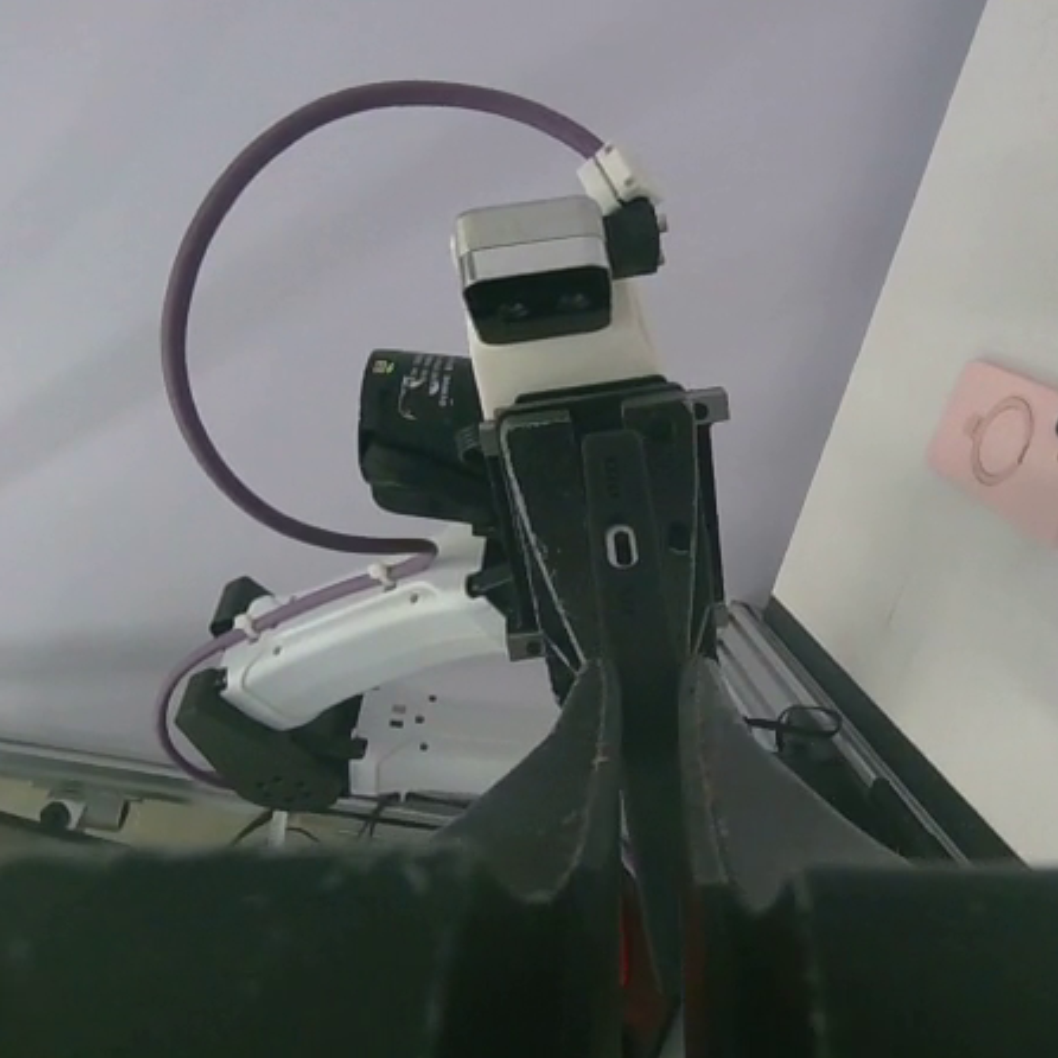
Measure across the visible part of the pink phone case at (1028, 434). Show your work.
Physical span ≈ 8.0 cm
Opposite edges: (991, 508), (1052, 387)
Span in pixels = √((1052 - 991)² + (508 - 387)²) = 136 px
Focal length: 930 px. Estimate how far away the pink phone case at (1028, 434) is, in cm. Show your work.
Distance = focal length · physical span / span in pixels = 930 · 8.0 / 136 = 54.7 cm
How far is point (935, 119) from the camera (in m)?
0.844
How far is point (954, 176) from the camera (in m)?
0.728
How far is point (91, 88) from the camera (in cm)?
69.2
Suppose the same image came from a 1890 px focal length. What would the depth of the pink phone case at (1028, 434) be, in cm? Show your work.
Distance = focal length · physical span / span in pixels = 1890 · 8.0 / 136 = 111.2 cm
